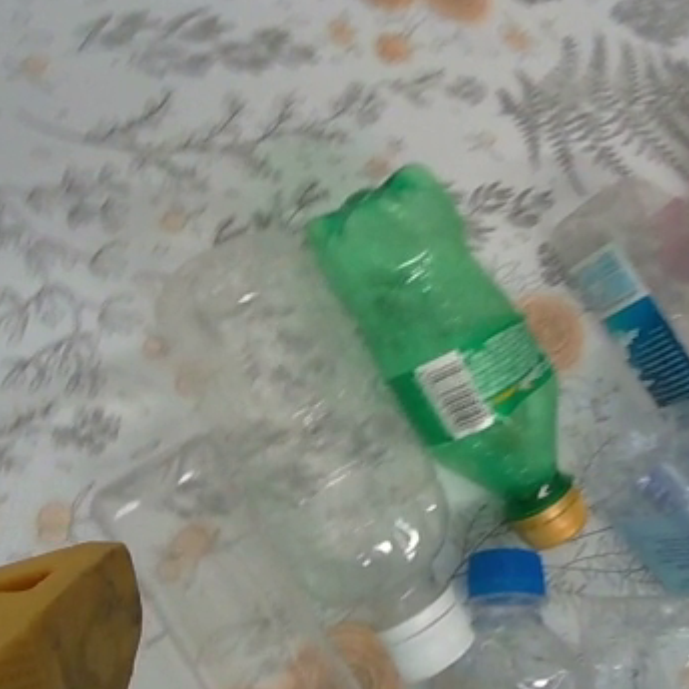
If a horizontal line swept down the image from its top edge, which would it touch first, the gold cap seen at column 553, row 517 or the white cap seen at column 429, row 637?
The gold cap
From the camera's view, the space between the gold cap seen at column 553, row 517 and the white cap seen at column 429, row 637 lies on which side of the white cap seen at column 429, row 637, right or left?
Right
Reading the image from right to left, which do you come to first, the white cap seen at column 429, row 637 or the gold cap seen at column 553, row 517?
The gold cap
